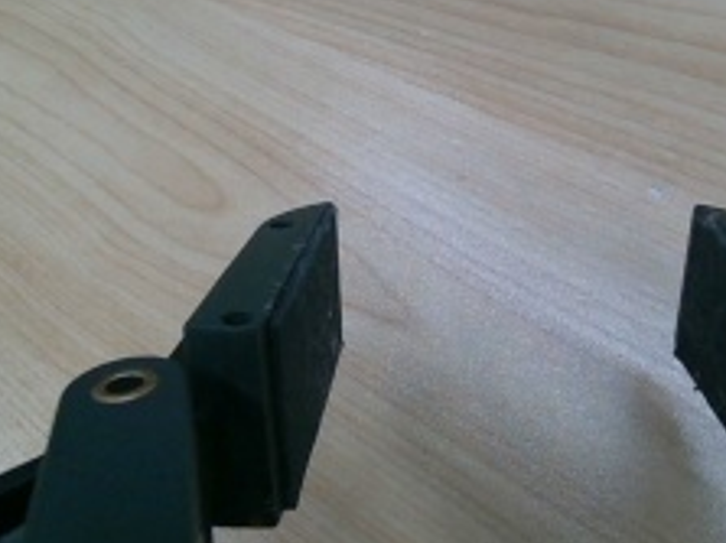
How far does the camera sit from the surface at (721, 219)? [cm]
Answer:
8.6 centimeters.
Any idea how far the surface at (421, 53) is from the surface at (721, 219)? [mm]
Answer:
93 millimeters.
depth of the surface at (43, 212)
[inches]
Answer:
6.2 inches.
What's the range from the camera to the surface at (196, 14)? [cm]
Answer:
18.3 centimeters.
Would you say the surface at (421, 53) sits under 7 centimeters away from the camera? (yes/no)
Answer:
No.
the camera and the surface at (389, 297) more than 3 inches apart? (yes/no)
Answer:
Yes.
